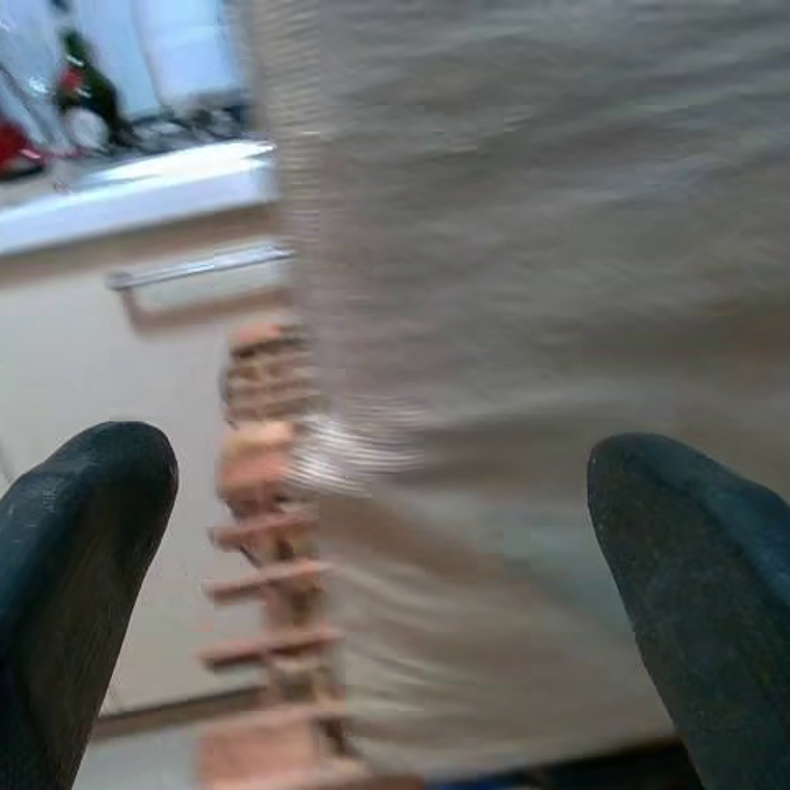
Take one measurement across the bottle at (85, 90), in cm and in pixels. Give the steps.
Physical size: about 7.9 cm
Edges: (57, 101), (109, 81)
Size in the image = sqrt((109 - 57)^2 + (101 - 81)^2) = 56 px
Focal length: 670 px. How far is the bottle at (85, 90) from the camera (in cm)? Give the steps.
Distance = focal length * physical size / size in the image = 670 * 7.9 / 56 = 94.5 cm
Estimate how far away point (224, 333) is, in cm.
68.9
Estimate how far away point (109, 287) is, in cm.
66.1
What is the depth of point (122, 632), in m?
0.088
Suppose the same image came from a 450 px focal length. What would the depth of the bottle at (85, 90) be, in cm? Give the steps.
Distance = focal length * physical size / size in the image = 450 * 7.9 / 56 = 63.5 cm
